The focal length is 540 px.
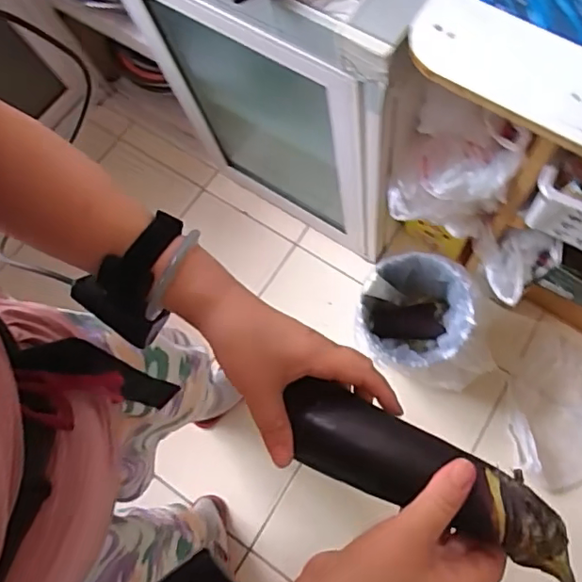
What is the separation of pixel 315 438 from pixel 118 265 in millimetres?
183

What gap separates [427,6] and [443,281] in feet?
1.935

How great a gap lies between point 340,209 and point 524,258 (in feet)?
1.303

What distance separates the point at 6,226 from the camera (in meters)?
0.392

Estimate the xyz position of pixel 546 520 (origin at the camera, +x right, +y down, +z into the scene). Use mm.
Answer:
(151, 133, 321)

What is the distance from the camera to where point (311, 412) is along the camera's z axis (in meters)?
0.403

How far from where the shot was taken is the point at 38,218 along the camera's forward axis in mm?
395

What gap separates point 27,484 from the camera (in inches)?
15.08

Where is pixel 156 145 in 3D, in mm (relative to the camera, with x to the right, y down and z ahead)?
(-350, -388, 1435)

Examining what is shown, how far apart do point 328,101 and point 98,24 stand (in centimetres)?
62.9

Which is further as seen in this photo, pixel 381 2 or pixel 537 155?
pixel 537 155

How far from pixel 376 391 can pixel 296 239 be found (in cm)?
95.2

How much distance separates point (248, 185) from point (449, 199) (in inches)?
25.48

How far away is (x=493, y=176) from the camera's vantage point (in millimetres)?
746

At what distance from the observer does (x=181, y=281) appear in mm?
391

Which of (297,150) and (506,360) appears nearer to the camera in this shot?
(297,150)

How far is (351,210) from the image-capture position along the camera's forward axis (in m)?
1.098

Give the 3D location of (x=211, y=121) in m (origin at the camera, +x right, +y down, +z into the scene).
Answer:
(-0.172, -0.373, 1.164)

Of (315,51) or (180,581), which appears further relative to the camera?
(315,51)

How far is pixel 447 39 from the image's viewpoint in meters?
0.556

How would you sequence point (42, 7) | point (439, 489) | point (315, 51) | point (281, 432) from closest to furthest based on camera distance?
point (439, 489) → point (281, 432) → point (315, 51) → point (42, 7)

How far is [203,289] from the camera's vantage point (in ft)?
1.282

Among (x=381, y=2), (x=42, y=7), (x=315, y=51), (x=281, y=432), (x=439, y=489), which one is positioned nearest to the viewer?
(x=439, y=489)
